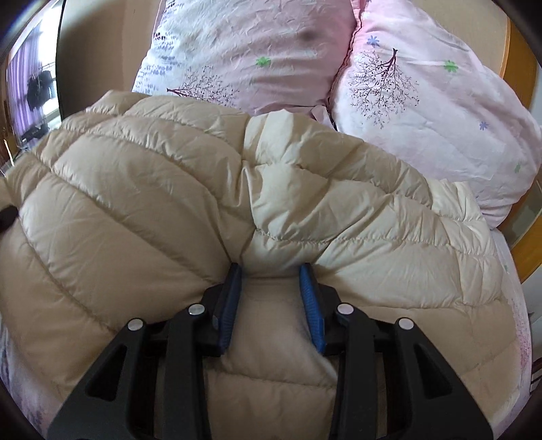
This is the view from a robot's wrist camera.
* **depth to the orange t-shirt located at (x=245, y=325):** not in this picture
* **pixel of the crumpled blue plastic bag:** no crumpled blue plastic bag visible
* **jacket (x, y):** (x=152, y=190)
